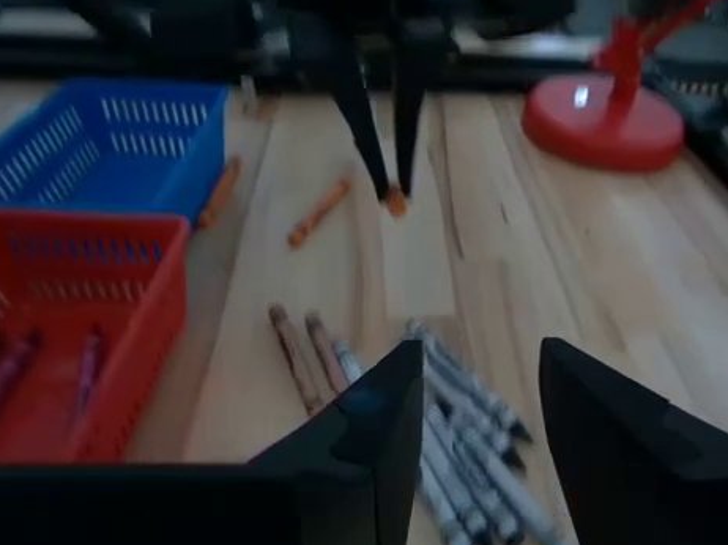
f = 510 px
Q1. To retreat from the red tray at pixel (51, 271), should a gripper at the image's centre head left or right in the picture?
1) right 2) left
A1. 1) right

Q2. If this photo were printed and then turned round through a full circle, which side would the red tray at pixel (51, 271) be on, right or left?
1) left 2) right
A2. 1) left

